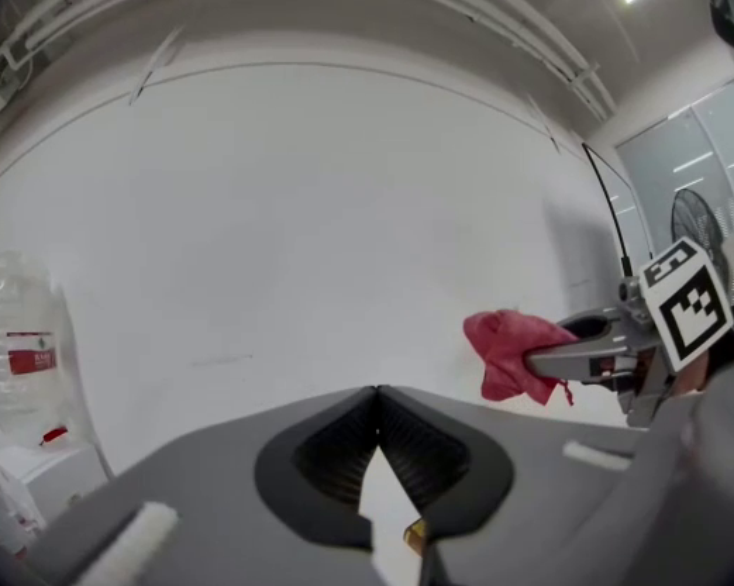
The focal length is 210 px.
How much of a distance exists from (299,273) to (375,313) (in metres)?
0.214

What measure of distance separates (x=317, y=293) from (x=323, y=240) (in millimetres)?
140

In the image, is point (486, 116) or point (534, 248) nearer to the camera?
point (534, 248)

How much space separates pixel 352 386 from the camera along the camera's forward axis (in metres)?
0.500

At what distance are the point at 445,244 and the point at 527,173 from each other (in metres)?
0.780

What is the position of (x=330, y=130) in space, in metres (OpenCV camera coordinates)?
(-0.120, -0.530, 0.578)

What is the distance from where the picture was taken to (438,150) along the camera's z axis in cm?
68.4

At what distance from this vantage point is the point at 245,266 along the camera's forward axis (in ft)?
1.544

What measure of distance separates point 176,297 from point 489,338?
0.633 meters

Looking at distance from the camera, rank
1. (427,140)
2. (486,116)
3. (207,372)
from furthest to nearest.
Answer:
(486,116) > (427,140) > (207,372)

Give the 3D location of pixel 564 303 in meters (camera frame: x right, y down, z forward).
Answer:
(0.929, 0.058, 0.785)

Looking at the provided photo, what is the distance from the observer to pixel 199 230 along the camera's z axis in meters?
0.447

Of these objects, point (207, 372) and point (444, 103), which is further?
point (444, 103)

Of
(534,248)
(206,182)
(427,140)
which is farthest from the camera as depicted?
(534,248)

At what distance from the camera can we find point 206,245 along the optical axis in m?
0.449

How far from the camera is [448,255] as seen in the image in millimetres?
621

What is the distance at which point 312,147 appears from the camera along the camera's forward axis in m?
0.554

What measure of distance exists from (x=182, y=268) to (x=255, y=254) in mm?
196

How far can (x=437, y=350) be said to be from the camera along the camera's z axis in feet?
1.876

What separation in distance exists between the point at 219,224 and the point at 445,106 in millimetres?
1076

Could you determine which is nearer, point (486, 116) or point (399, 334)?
point (399, 334)

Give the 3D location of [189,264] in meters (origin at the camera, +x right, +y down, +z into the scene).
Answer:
(-0.441, -0.069, 0.433)

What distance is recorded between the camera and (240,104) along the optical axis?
51.0cm
